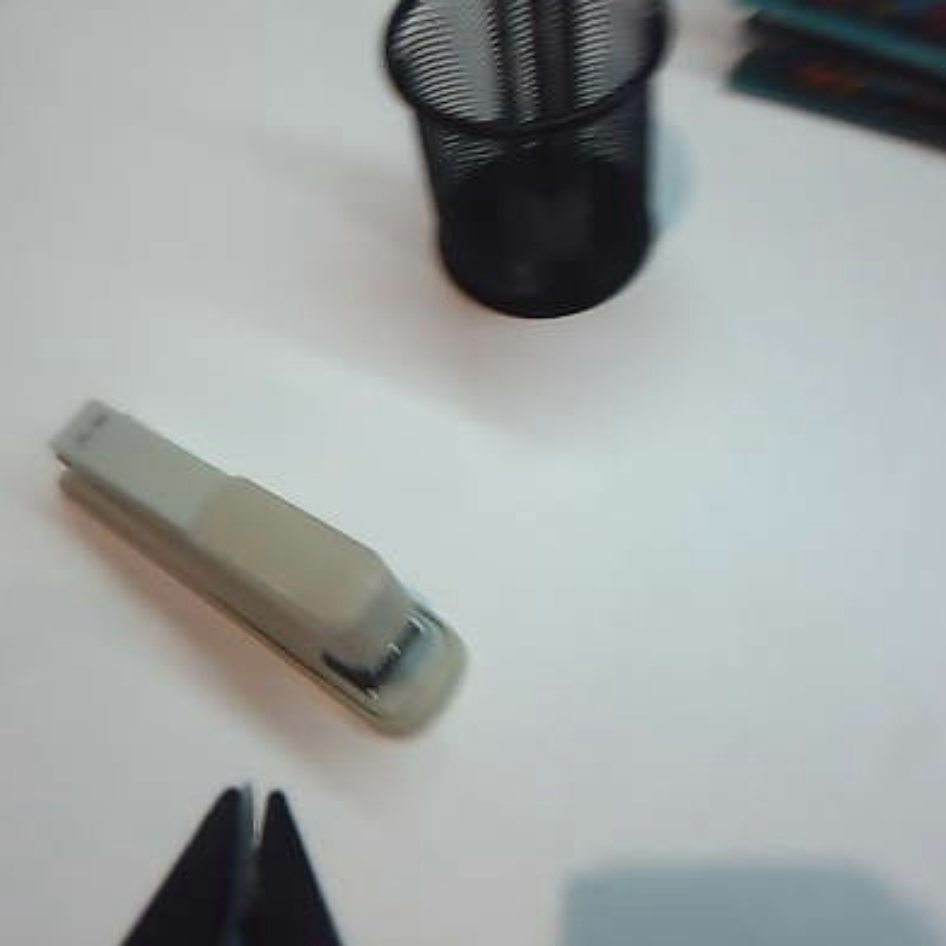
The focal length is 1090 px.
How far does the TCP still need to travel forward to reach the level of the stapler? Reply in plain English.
Measured along the approach axis, the fingertips are short of the stapler by 17.5 centimeters.
